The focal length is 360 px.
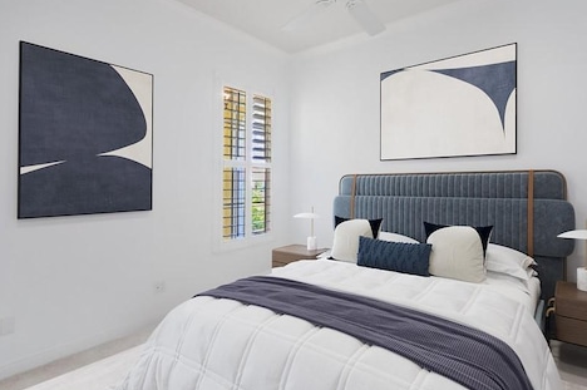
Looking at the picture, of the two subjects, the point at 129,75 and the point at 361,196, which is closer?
the point at 129,75

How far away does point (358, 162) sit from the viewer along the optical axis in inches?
156

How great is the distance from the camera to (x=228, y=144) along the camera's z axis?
397 centimetres

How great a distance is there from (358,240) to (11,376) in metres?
2.52

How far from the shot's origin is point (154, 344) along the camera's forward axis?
2127mm

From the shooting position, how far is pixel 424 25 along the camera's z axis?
3.40 meters

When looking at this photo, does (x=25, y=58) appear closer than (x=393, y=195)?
Yes

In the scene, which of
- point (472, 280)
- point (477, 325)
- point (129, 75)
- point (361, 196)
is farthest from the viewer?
point (361, 196)

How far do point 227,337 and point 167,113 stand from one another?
2295mm

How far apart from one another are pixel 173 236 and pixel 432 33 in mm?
3179

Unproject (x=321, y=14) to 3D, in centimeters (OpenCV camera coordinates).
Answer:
(28, -177, 338)

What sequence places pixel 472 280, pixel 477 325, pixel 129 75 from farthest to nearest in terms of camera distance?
pixel 129 75 > pixel 472 280 > pixel 477 325

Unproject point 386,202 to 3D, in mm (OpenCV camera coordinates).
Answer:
(939, 68, 3539)

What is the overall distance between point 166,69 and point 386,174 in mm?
2365

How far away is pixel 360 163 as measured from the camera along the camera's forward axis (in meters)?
3.95

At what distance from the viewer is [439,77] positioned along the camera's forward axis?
330 centimetres

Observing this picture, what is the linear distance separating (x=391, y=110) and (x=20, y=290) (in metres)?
3.39

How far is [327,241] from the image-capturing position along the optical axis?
13.9ft

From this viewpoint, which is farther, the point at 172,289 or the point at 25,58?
the point at 172,289

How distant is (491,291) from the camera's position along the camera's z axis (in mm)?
2135

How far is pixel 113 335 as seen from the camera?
3080mm

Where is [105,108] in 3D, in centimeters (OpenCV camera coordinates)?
(-148, -69, 291)

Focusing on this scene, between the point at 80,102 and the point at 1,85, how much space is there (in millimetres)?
457
